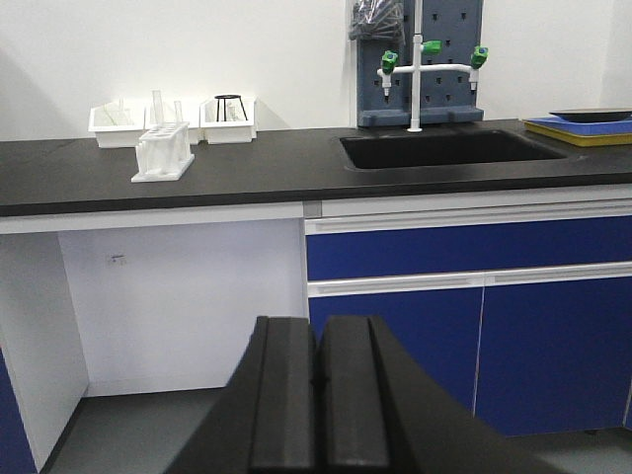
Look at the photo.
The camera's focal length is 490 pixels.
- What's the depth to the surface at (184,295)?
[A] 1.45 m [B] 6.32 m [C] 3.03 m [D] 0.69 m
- A
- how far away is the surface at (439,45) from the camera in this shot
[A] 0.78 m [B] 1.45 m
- B
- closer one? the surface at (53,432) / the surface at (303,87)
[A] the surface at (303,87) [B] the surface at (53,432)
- B
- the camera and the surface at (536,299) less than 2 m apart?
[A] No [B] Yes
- B
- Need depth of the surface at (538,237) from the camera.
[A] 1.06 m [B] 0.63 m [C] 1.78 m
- A
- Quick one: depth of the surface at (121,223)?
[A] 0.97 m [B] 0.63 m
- A
